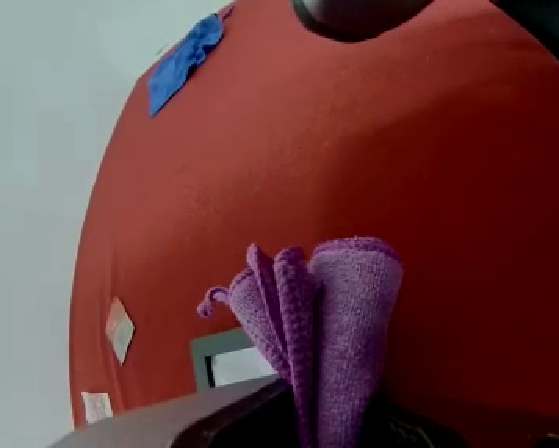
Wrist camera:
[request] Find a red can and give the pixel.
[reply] red can not found
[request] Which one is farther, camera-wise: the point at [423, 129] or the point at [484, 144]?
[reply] the point at [423, 129]
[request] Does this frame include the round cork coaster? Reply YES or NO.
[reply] NO
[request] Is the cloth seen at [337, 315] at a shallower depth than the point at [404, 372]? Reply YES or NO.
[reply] YES
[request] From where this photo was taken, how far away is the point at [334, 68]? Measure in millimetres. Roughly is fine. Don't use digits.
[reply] two hundred eighteen millimetres
